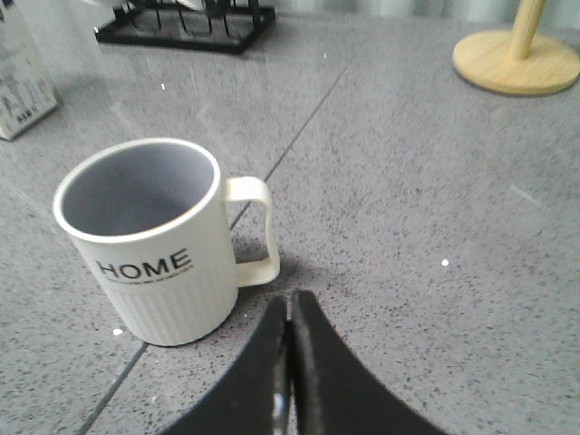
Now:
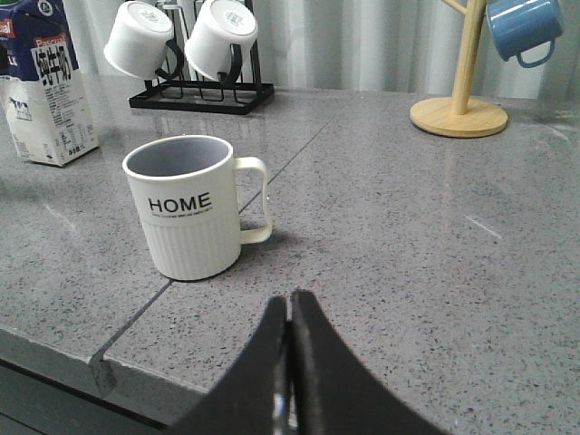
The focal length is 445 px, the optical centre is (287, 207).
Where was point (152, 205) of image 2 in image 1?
[103, 269]
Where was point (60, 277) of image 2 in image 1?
[2, 333]
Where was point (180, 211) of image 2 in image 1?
[146, 277]
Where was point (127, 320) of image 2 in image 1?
[87, 415]
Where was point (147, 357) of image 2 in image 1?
out of view
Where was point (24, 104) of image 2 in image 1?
out of view
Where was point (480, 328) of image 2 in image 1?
out of view
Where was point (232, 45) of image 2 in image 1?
out of view
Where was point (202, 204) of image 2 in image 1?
[177, 264]
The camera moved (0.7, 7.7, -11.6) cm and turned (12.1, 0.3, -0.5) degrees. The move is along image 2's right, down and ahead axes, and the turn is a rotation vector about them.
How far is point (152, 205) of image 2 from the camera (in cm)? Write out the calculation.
Same point in image 1: (103, 269)
Lens distortion: small
Corrected for the turn = (103, 269) rotated by (-12.1, -0.3, 0.5) degrees = (89, 368)
Parallax in y = 368 - 205 = 163 px
Pixels from centre = 368 - 207 = 161 px
Depth = (focal length · move down - pixels from centre · move ahead) / parallax = (445 · 7.7 - 161 · (-11.6)) / 163 = (3426.5 - (-1867.6)) / 163 = 5294.1 / 163 = 32.5 cm
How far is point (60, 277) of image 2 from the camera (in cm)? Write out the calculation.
Same point in image 1: (2, 333)
Lens distortion: small
Corrected for the turn = (2, 333) rotated by (-12.1, -0.3, 0.5) degrees = (-28, 441)
Parallax in y = 441 - 277 = 164 px
Pixels from centre = 441 - 207 = 234 px
Depth = (focal length · move down - pixels from centre · move ahead) / parallax = (445 · 7.7 - 234 · (-11.6)) / 164 = (3426.5 - (-2714.4)) / 164 = 6140.9 / 164 = 37.4 cm
